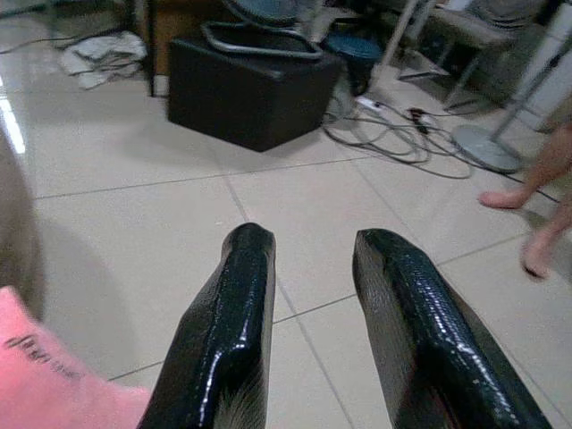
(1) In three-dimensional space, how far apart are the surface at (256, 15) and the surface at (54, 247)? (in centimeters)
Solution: Somewhere around 85.2 centimeters.
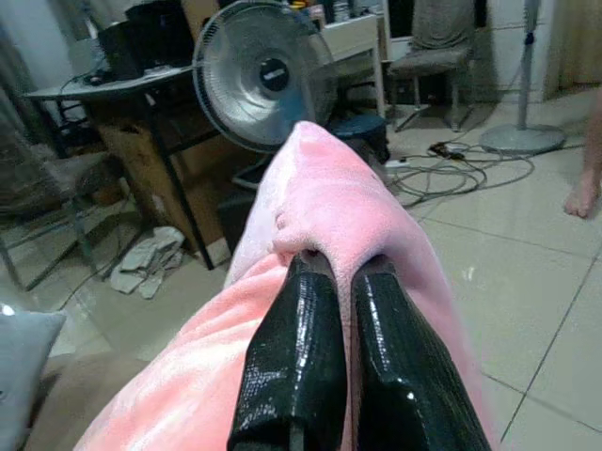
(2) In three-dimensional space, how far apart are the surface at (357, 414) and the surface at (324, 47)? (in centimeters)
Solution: Somewhere around 122.6 centimeters.
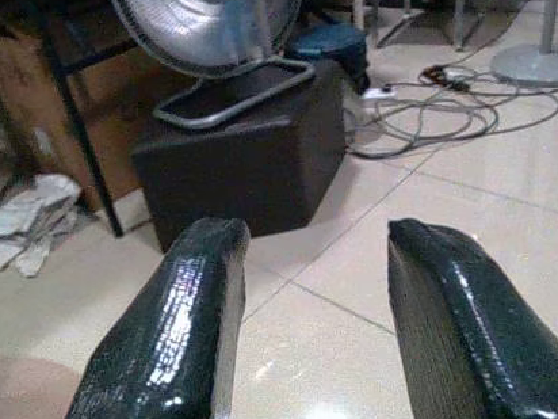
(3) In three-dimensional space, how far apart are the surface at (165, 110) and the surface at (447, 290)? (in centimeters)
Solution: Somewhere around 123.6 centimeters.
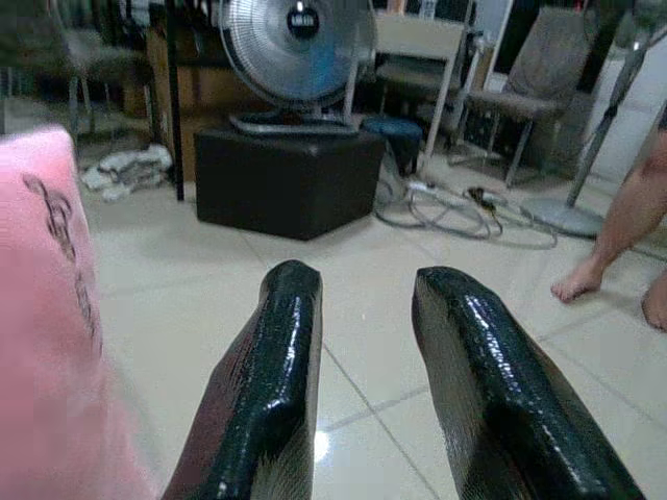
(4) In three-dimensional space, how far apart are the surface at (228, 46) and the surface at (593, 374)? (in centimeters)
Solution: Somewhere around 121.3 centimeters.
